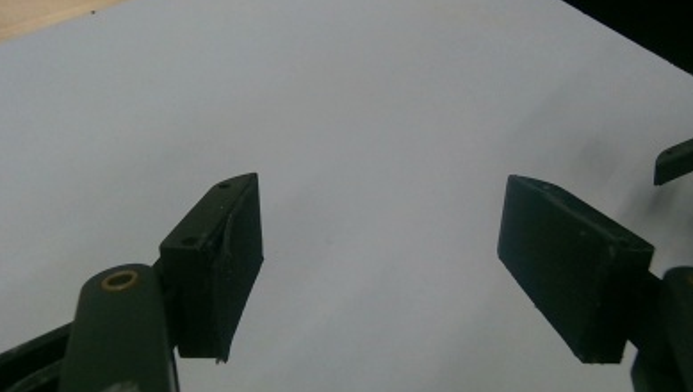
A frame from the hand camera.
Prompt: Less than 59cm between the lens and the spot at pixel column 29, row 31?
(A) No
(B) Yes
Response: (B) Yes

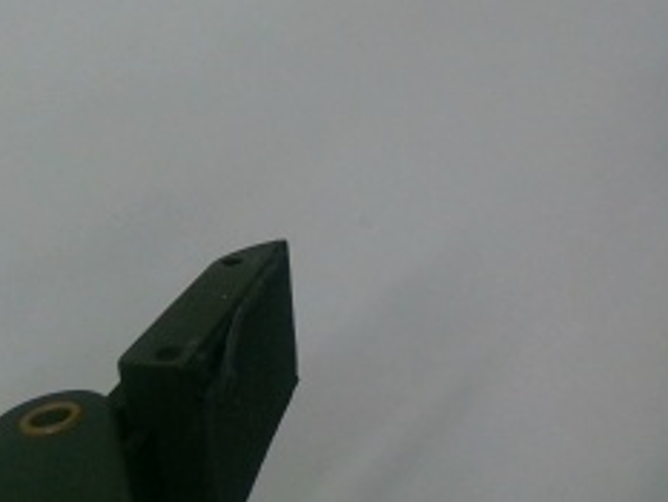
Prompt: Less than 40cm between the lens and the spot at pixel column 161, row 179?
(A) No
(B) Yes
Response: (B) Yes

